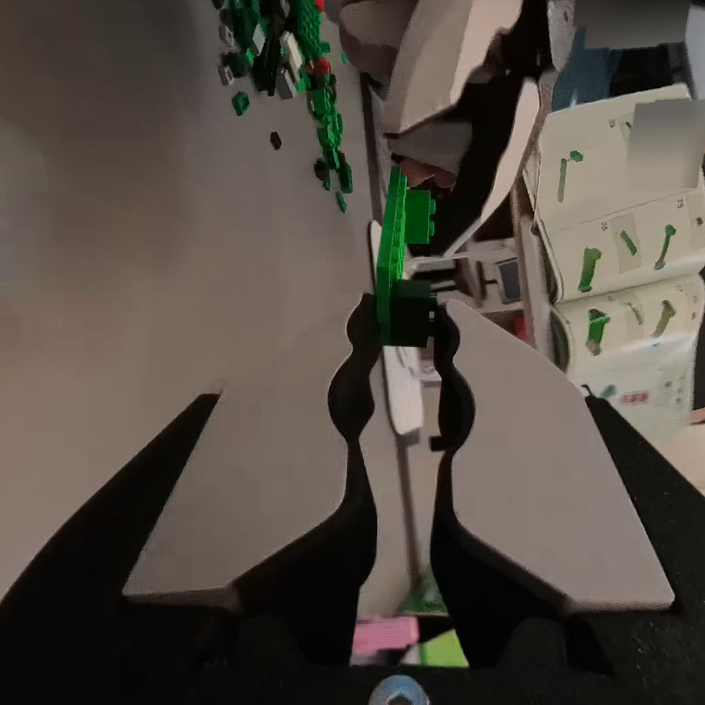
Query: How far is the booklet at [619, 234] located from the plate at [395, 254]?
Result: Taking depth into account, the booklet at [619, 234] and the plate at [395, 254] are 444 millimeters apart.
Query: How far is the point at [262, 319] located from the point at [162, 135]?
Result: Taking depth into account, the point at [262, 319] and the point at [162, 135] are 100 millimeters apart.
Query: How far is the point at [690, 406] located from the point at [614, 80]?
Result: Taking depth into account, the point at [690, 406] and the point at [614, 80] are 4499 millimeters apart.
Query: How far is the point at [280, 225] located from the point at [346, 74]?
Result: Taking depth into account, the point at [280, 225] and the point at [346, 74] are 298 millimeters apart.
